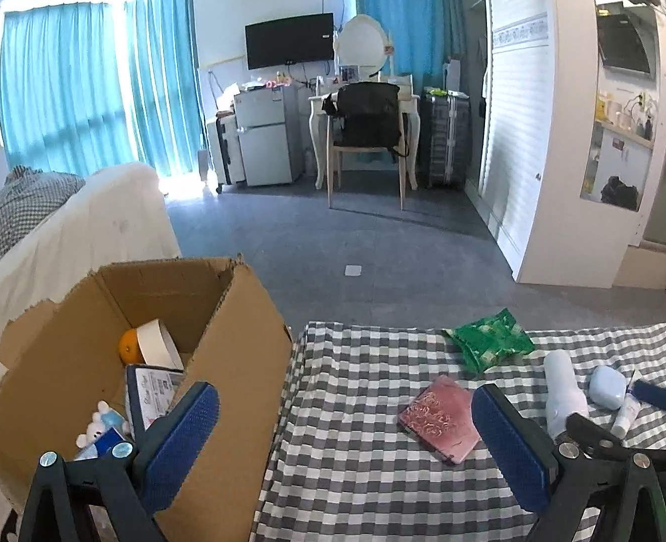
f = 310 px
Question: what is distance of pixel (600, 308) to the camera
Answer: Pixel (600, 308) sits about 0.992 meters away.

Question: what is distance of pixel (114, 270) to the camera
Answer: Pixel (114, 270) sits about 0.309 meters away.

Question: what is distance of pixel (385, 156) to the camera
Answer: Pixel (385, 156) sits about 2.472 meters away.

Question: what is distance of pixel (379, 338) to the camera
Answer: Pixel (379, 338) sits about 0.312 meters away.

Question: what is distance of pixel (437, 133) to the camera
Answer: Pixel (437, 133) sits about 1.898 meters away.

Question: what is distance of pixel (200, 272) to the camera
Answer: Pixel (200, 272) sits about 0.294 meters away.

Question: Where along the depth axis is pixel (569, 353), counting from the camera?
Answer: 0.269 meters.

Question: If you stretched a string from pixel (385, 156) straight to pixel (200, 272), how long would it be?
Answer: Just about 2.455 meters.

